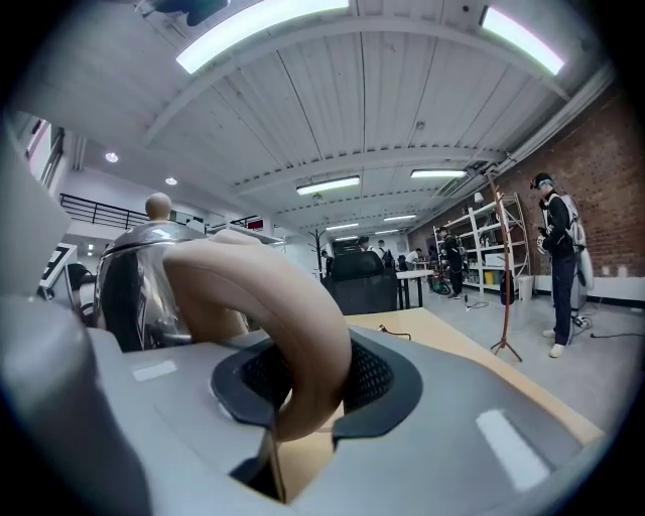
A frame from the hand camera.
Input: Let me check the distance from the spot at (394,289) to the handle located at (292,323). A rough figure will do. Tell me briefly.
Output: ~72 centimeters
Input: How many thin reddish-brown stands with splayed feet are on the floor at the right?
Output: One
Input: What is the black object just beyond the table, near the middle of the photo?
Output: An office chair
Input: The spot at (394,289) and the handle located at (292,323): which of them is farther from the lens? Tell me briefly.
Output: The spot at (394,289) sits farther back.
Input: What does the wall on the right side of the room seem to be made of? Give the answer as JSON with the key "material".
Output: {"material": "brick"}
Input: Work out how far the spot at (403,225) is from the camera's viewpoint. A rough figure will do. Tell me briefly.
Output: That's 356 centimeters.
